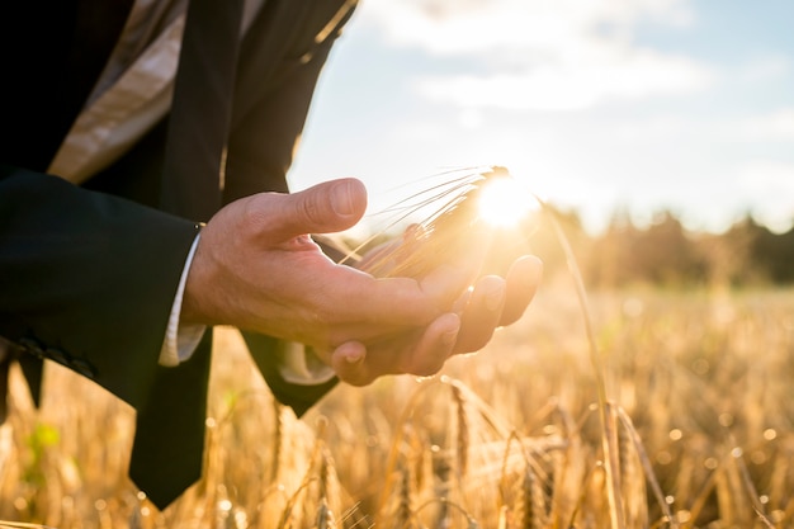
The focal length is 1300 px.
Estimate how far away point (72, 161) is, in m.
0.84
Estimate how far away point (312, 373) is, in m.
0.85
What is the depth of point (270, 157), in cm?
91.7
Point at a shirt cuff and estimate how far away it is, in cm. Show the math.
Location: (176, 331)
Opposite edges: (174, 365), (197, 235)
Apparent span = √((197 − 174)² + (365 − 235)²) = 132 px
Real span ≈ 7.5 cm
Distance from the camera = focal length × real span ÷ apparent span = 1300 × 7.5 ÷ 132 = 73.9 cm
